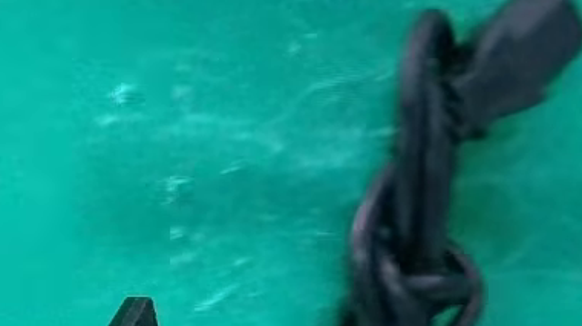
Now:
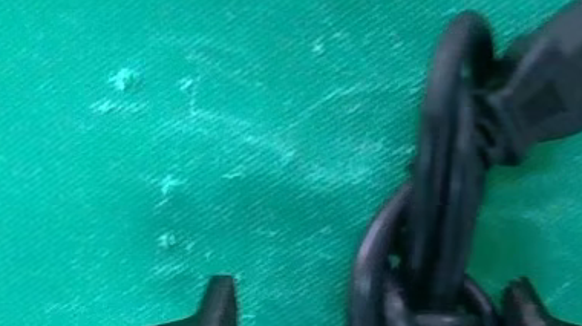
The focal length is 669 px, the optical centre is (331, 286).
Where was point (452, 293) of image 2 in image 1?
[437, 256]
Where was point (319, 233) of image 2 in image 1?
[313, 214]
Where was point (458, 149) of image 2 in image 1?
[431, 131]
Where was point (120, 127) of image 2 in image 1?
[124, 137]
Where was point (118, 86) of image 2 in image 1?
[119, 100]
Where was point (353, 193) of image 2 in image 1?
[339, 176]
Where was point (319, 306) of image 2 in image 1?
[318, 279]
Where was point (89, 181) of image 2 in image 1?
[101, 188]
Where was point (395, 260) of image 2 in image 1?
[385, 232]
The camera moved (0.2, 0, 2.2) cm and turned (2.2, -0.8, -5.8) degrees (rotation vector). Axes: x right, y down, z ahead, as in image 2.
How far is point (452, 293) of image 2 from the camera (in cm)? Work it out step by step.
Match in image 1: (437, 256)
Lens distortion: small
Without the rotation = (437, 256) rotated by (-2.2, 0.8, 5.8) degrees = (448, 293)
Shift in x = 448 - 452 = -4 px, too small to triangulate
Depth by eye ~ 15.8 cm
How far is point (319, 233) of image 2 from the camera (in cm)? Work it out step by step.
Match in image 1: (313, 214)
Lens distortion: small
Without the rotation = (313, 214) rotated by (-2.2, 0.8, 5.8) degrees = (328, 239)
Shift in x = 328 - 319 = 9 px, too small to triangulate
Depth by eye ~ 17.7 cm
